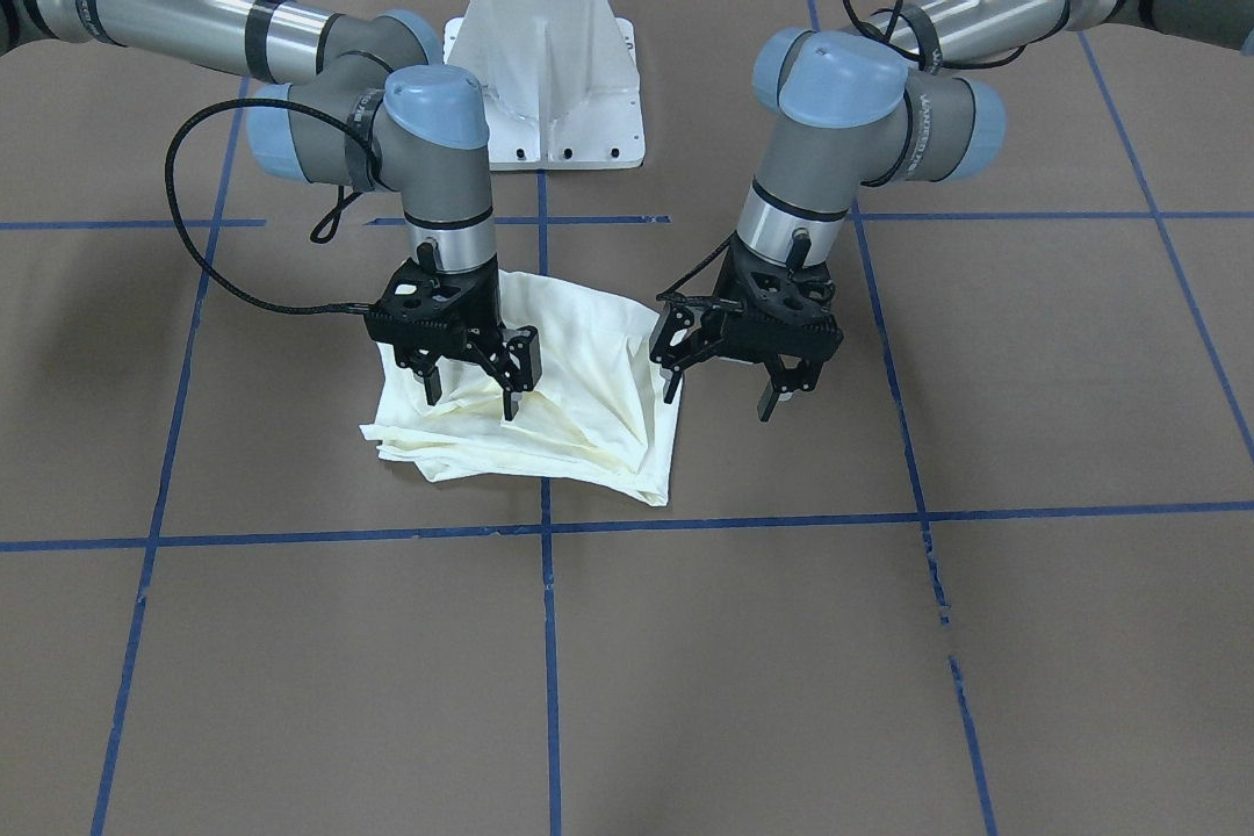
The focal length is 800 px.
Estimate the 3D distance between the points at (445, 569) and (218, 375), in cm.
34.0
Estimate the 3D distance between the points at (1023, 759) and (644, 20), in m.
1.03
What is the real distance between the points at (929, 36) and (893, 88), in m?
0.22
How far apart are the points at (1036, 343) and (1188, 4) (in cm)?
36.8
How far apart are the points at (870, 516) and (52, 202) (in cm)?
102.6
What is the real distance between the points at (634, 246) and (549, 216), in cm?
11.4
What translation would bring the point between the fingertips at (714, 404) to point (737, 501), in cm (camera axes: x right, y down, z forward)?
4.0, 10.0, 10.9
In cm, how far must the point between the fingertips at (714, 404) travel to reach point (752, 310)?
18.4
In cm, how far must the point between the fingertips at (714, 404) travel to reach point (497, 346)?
21.1
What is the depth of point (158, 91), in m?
1.06
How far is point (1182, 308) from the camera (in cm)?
99.1
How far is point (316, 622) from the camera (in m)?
0.78
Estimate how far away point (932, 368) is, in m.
0.93
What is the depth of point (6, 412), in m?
0.86
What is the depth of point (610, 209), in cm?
101.1
